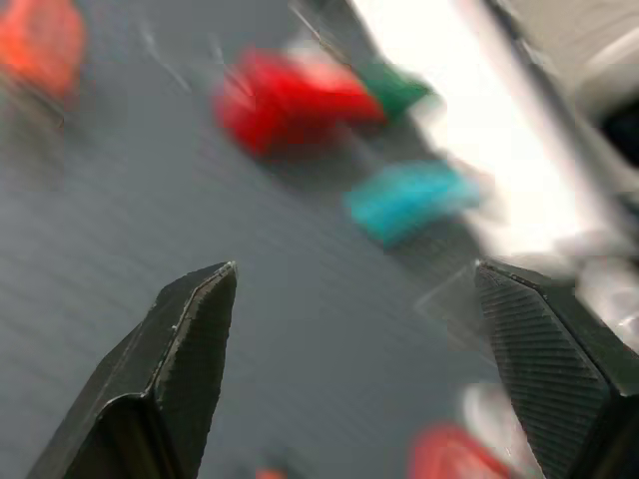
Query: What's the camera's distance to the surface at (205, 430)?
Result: Approximately 0.077 m.
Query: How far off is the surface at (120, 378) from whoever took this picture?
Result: Approximately 0.061 m.
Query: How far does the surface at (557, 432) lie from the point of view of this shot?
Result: Approximately 0.070 m.
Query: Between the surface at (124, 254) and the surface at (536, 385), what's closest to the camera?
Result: The surface at (536, 385).
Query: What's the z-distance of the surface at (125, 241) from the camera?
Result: Approximately 0.265 m.
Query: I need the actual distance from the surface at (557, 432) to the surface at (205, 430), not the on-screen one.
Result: Approximately 0.066 m.
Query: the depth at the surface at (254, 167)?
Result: Approximately 0.365 m.
